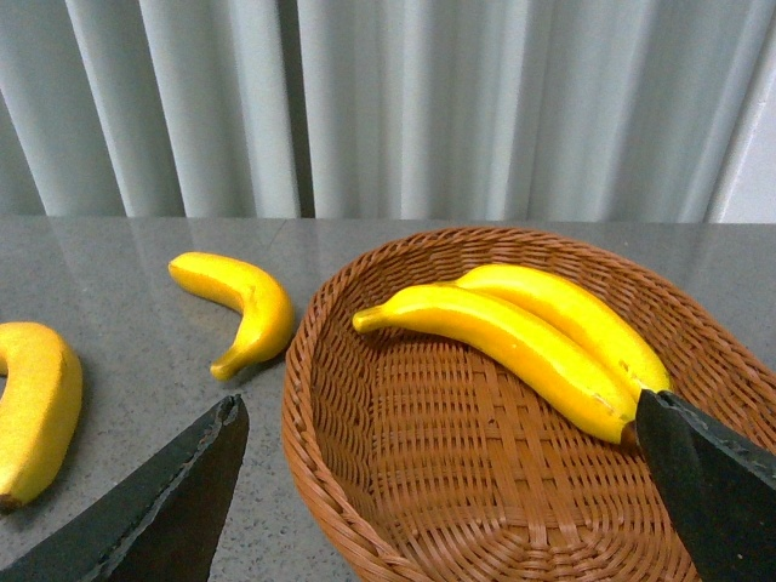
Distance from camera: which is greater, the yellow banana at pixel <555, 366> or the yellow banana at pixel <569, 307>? The yellow banana at pixel <569, 307>.
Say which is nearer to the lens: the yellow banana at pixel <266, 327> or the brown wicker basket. The brown wicker basket.
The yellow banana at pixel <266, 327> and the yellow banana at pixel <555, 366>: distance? About 20.4 cm.
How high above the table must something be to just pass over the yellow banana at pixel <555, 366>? About 5.2 cm.
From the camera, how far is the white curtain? About 58.8 cm.
